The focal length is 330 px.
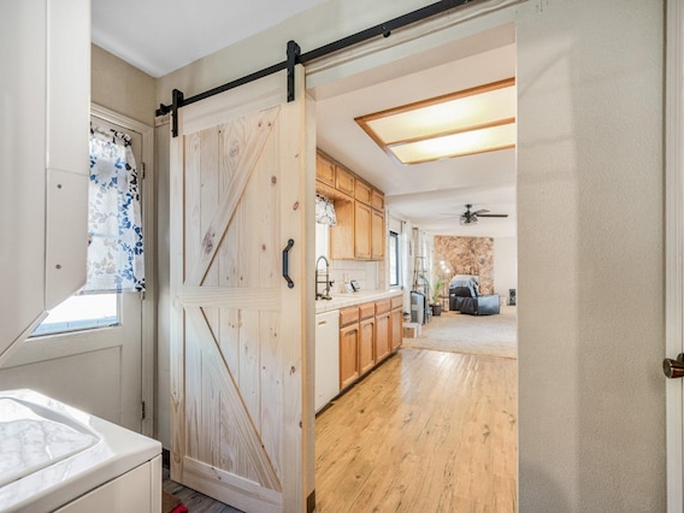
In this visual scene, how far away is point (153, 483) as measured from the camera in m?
0.71

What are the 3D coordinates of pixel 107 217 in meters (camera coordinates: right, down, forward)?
(-1.33, -0.22, 1.83)

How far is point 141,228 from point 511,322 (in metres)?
7.35

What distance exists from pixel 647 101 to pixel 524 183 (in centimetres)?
39

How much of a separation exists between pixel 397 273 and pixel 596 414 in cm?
559

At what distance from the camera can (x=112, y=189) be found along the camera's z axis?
186cm

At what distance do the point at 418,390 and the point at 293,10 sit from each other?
3.21 metres

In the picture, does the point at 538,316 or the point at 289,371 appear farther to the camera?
the point at 289,371

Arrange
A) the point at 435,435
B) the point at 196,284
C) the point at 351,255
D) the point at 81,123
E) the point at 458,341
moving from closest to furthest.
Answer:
1. the point at 81,123
2. the point at 196,284
3. the point at 435,435
4. the point at 351,255
5. the point at 458,341

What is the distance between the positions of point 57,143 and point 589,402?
1.55 m

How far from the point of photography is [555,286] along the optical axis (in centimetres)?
112

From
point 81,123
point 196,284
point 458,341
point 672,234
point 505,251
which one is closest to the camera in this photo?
point 81,123

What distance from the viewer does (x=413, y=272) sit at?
296 inches

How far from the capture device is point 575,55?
1.10 m

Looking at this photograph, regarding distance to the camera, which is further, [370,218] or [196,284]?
[370,218]

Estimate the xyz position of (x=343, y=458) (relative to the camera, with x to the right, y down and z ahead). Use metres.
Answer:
(0.01, 1.31, 2.12)

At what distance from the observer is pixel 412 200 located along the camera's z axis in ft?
17.9

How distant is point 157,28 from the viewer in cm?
169

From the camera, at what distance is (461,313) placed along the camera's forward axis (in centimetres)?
864

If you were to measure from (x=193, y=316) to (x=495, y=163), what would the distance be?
11.0 ft

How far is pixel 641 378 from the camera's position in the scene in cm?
102

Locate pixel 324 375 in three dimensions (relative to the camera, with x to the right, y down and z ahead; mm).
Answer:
(-148, 1005, 2763)

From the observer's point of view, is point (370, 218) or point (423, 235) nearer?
point (370, 218)
